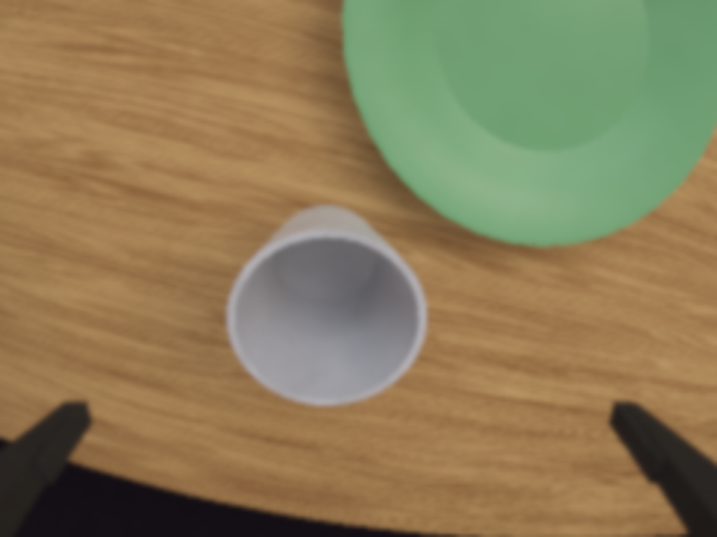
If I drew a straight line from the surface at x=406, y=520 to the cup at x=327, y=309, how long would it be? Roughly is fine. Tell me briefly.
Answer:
Roughly 20 cm.
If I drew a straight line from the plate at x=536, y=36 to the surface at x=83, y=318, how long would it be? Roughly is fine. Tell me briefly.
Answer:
Roughly 30 cm.
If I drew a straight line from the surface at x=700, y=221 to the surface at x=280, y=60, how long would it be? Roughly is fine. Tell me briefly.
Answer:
Roughly 27 cm.
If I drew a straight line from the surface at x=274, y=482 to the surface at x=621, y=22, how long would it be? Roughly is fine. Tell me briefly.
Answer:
Roughly 36 cm.
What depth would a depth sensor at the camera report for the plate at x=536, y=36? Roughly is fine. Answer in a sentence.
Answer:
I'd estimate 25 cm.
